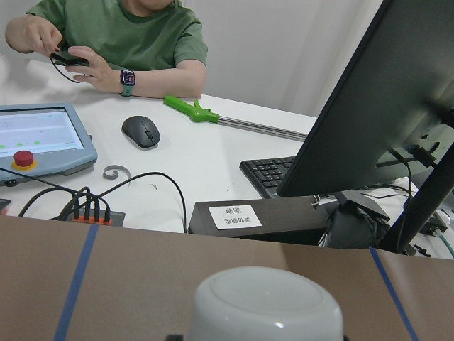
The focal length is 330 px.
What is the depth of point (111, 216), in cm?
52.9
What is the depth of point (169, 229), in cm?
57.2
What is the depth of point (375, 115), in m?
0.45
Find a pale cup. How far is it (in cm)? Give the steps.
Location: (269, 304)
Edge pixels: (194, 303), (338, 303)
Apparent size = 338 − 194 = 144 px
Physical size ≈ 8.4 cm
Distance from the camera = focal length × physical size / apparent size = 330 × 8.4 / 144 = 19.2 cm
